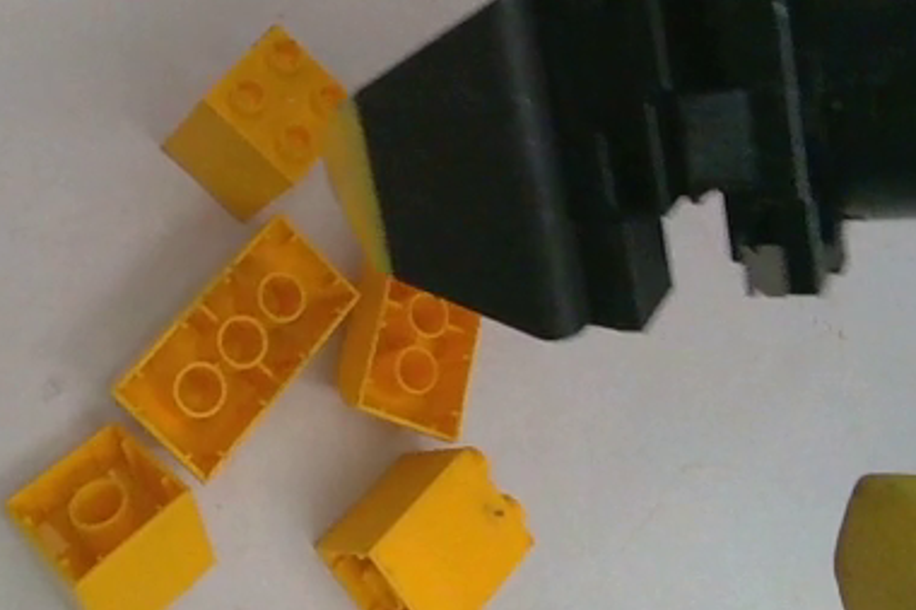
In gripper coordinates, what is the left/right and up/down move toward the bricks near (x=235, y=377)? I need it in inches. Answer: The sideways and vertical offset from the gripper's axis to the bricks near (x=235, y=377) is 1.2 in left and 3.0 in down.
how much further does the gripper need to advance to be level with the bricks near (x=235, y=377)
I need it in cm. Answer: The along-axis distance from the fingertips to the bricks near (x=235, y=377) works out to 12.2 cm.
